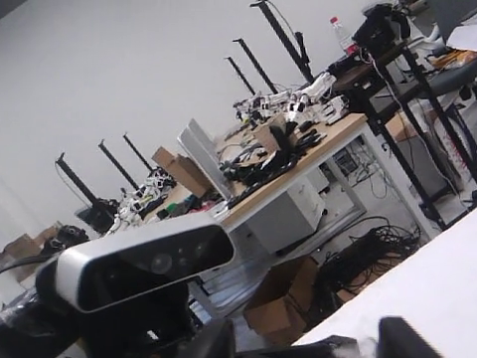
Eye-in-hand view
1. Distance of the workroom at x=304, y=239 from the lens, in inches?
About 130.6 in.
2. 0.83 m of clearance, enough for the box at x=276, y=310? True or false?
true
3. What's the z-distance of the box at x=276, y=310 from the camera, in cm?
Looks like 211.1 cm.
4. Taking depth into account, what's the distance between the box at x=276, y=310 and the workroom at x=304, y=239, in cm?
It comes to 123.9 cm.
